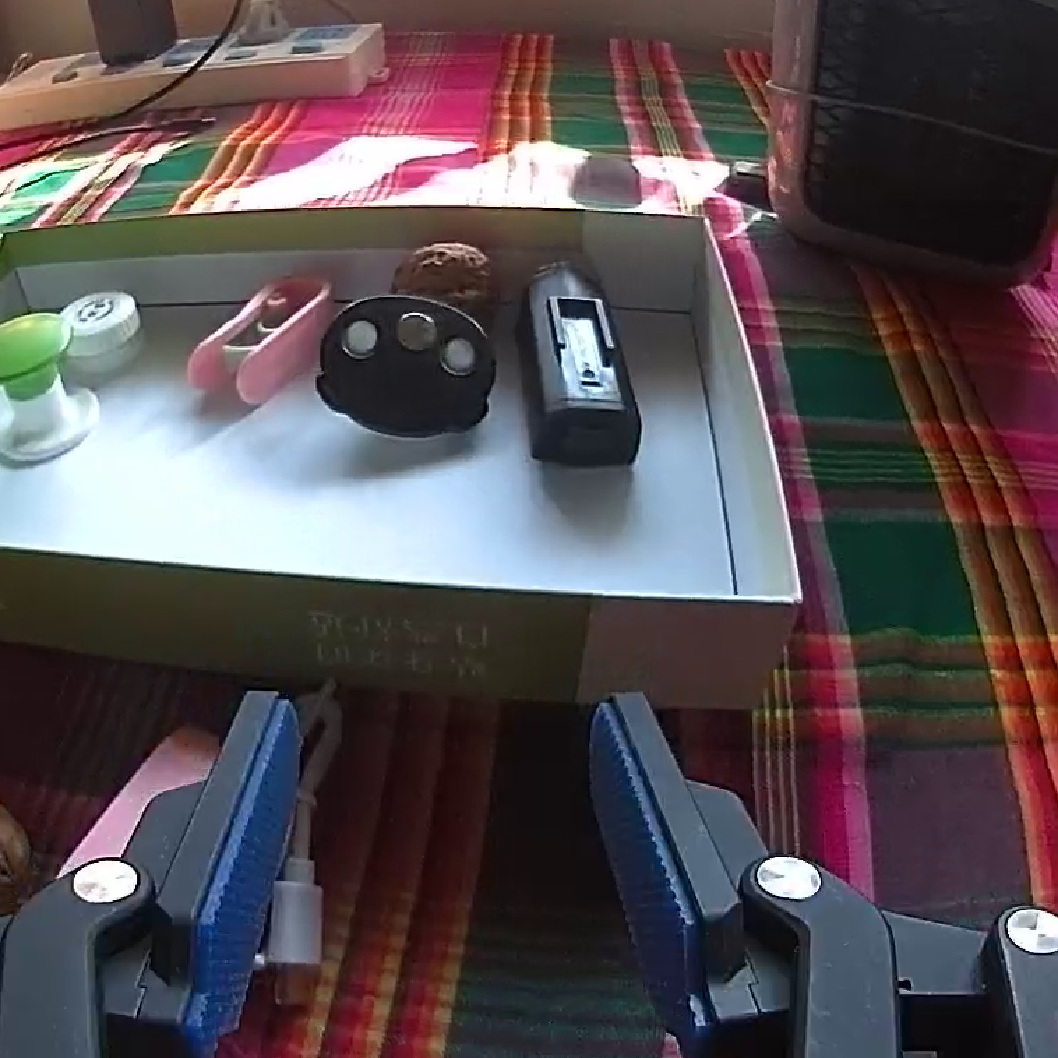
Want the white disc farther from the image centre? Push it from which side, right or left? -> right
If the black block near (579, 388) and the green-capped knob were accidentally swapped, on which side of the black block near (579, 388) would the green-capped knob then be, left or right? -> right
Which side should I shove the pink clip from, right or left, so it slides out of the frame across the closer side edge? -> right
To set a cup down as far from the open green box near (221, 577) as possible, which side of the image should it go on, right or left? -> right
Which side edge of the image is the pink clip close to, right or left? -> left
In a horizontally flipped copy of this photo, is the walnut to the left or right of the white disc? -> left
